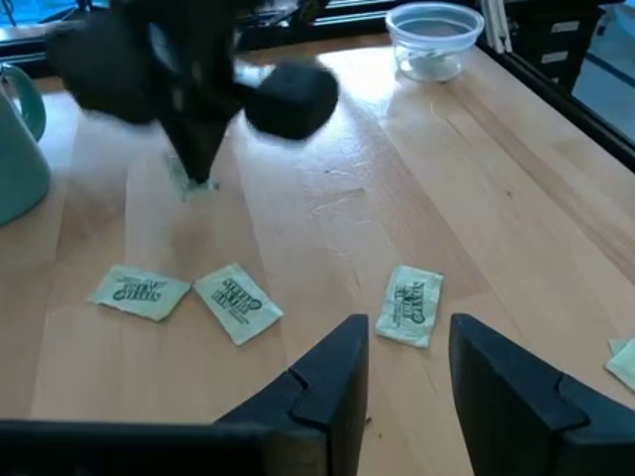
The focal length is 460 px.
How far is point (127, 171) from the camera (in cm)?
39.5
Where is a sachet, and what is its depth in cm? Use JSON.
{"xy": [409, 306], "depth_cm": 29.3}
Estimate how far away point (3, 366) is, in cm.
26.4
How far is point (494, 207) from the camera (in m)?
0.36
